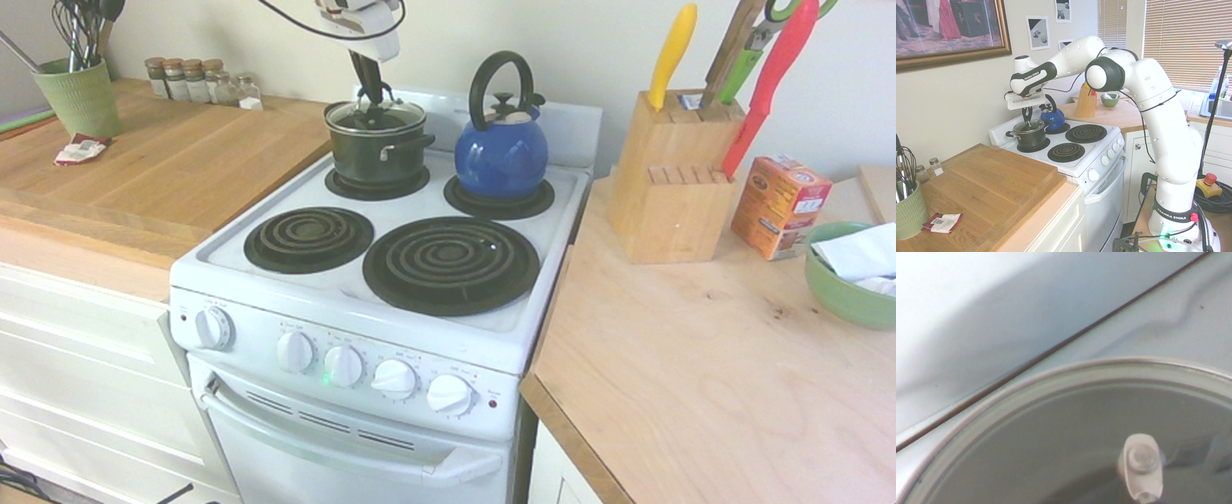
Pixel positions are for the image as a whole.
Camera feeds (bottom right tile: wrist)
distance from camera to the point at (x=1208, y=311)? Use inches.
The point at (x=1208, y=311) sits about 13.4 in away.
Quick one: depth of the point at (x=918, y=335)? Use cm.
That's 25.0 cm.
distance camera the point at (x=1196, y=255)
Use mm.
It's 345 mm away.
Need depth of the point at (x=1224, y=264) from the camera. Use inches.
The depth is 13.8 in.
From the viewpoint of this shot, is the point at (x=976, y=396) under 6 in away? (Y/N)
N
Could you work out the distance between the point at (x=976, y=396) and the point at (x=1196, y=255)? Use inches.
Roughly 6.2 in.
